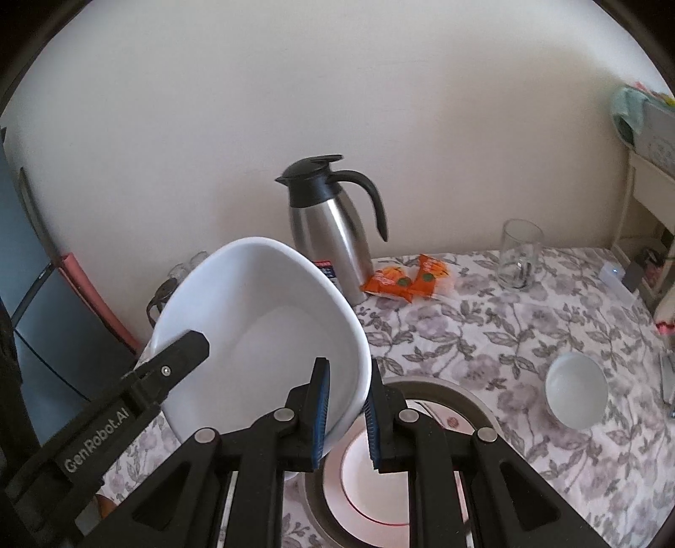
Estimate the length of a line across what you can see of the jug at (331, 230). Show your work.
True size ≈ 15.6 cm
Endpoints: (294, 242), (385, 215)
Size in pixels = √((385 − 294)² + (242 − 215)²) = 95 px
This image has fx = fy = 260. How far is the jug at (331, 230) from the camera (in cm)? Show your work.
Distance = focal length × true size / size in pixels = 260 × 15.6 / 95 = 42.7 cm
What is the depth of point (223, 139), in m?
0.451
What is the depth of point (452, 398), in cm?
26.8
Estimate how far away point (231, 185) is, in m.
0.530
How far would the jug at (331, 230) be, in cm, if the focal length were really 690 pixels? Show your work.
Distance = focal length × true size / size in pixels = 690 × 15.6 / 95 = 113.3 cm
